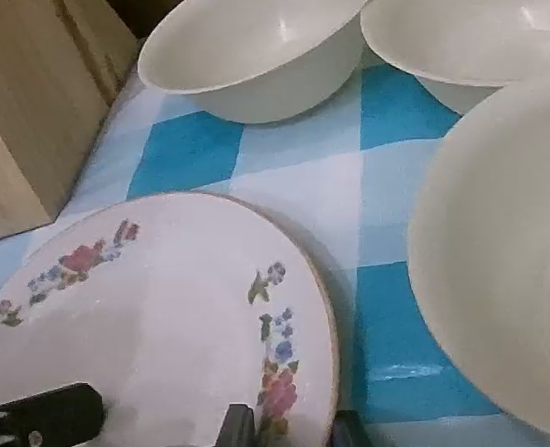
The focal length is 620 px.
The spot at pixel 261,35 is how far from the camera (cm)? Approximately 29.9 centimeters.
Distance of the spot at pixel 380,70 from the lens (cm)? Roughly 26.6 centimeters.
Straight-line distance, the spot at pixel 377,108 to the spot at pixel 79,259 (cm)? 13.3 centimeters or so.
